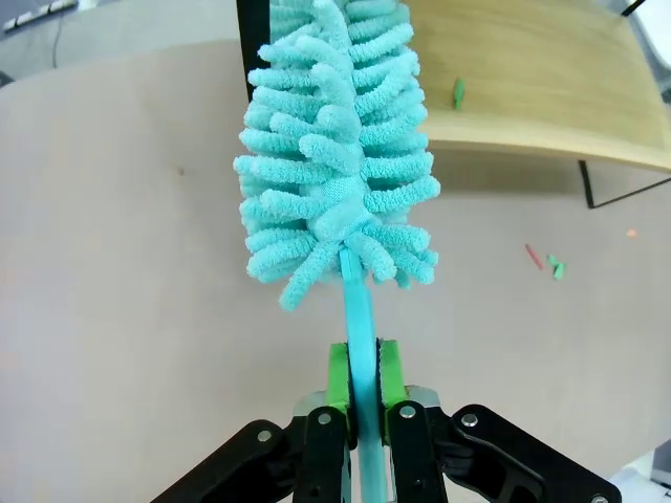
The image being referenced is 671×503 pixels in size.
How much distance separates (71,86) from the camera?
34.5 centimetres

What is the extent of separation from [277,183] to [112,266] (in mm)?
296

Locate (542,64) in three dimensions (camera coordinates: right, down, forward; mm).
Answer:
(167, -156, 248)

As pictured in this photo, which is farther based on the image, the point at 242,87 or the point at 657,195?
the point at 657,195

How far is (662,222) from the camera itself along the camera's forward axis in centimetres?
45.5

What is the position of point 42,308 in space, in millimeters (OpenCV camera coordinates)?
(-314, 55, 318)

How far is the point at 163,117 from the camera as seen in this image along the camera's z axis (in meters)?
0.359

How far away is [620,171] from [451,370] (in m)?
0.399

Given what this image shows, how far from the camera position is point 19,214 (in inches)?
12.68

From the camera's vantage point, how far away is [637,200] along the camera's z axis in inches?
17.63

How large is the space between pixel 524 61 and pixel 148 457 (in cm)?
50.1

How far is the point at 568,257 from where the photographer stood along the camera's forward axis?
16.26 inches

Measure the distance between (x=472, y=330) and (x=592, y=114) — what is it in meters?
0.247

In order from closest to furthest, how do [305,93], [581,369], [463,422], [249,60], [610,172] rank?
[463,422], [305,93], [249,60], [581,369], [610,172]

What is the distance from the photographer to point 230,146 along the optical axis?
1.203 feet

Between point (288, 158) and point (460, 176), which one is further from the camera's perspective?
point (460, 176)

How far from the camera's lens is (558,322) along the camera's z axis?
1.316 feet

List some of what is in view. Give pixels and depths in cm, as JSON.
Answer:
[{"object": "small green scrap", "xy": [456, 92], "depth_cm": 22.8}]
